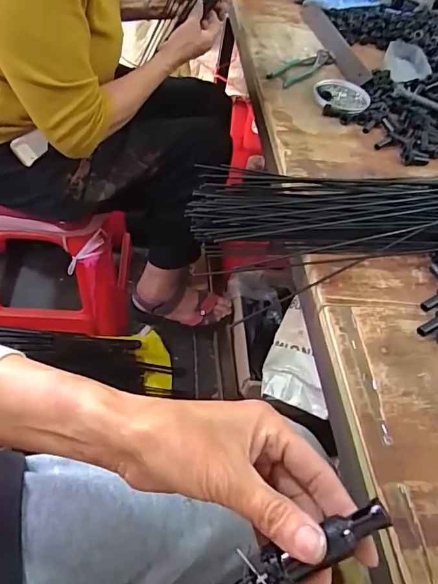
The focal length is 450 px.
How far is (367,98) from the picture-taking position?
0.70 metres

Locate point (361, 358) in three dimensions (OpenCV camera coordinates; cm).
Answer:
(13.0, 5.9, 42.6)

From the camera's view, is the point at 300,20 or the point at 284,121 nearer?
the point at 284,121

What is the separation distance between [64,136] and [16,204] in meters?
0.22

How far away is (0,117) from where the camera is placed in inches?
25.50

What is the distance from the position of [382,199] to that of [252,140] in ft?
2.34

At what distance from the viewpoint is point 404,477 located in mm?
371

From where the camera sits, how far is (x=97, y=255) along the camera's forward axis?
0.94m

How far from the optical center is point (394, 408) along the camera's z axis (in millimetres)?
405

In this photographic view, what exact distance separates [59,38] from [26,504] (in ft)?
1.72

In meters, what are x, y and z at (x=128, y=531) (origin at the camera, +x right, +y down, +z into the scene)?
(-0.074, 0.192, 0.384)

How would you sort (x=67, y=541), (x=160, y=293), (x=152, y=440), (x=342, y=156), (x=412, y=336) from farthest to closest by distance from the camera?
(x=160, y=293) → (x=342, y=156) → (x=412, y=336) → (x=67, y=541) → (x=152, y=440)

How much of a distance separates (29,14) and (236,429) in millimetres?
536

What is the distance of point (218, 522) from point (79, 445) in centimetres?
16.3

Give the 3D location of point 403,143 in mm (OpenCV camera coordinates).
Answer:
(267, -216, 644)

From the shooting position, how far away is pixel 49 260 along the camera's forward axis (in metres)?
1.32

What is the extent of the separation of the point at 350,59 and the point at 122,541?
2.591ft

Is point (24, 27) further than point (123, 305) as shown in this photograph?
No

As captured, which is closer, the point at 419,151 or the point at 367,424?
the point at 367,424

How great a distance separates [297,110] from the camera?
0.68m

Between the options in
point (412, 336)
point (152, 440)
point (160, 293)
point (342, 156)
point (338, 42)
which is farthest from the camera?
point (160, 293)

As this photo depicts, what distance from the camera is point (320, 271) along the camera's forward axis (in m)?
0.48

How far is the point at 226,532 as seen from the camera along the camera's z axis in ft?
1.26
